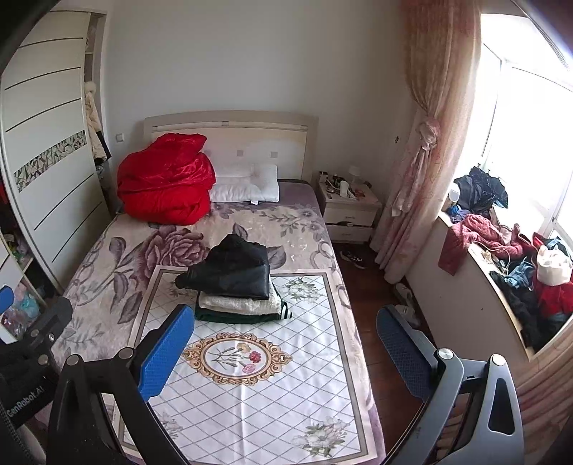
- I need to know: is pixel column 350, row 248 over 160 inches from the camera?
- no
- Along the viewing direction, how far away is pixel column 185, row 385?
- ~21.7 inches
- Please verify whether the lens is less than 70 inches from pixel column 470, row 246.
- yes
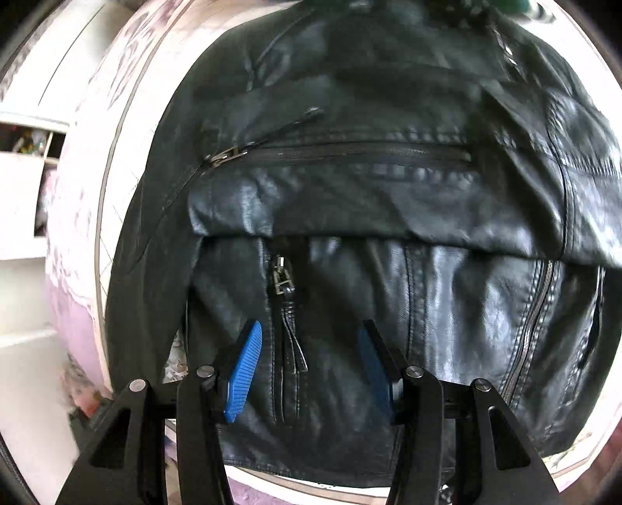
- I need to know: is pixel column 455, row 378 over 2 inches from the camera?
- yes
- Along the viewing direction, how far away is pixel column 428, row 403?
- ~2.2 inches
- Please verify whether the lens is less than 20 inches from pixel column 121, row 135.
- yes
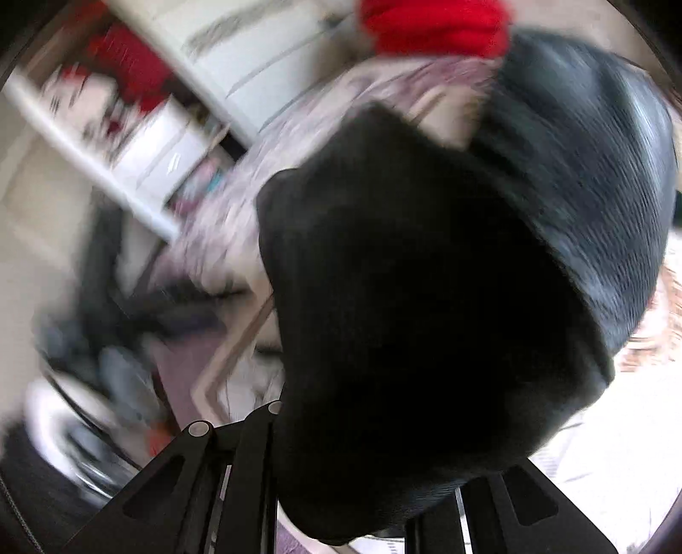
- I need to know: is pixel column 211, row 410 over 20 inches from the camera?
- no
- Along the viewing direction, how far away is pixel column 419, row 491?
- ~1.9 inches
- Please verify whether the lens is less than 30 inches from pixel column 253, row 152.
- yes
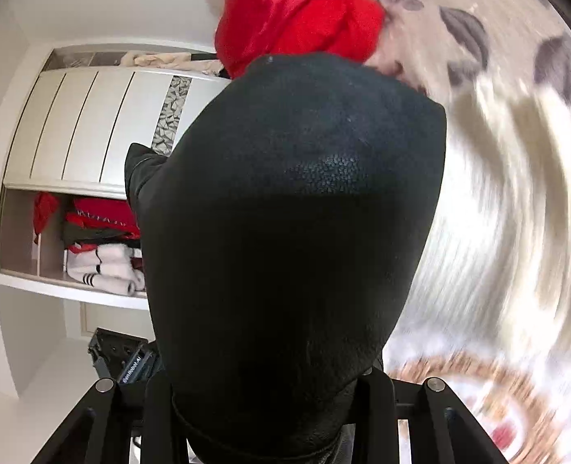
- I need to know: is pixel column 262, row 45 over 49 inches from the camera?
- no
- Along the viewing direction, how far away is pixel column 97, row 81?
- ~48.5 inches
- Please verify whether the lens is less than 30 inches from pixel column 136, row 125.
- no
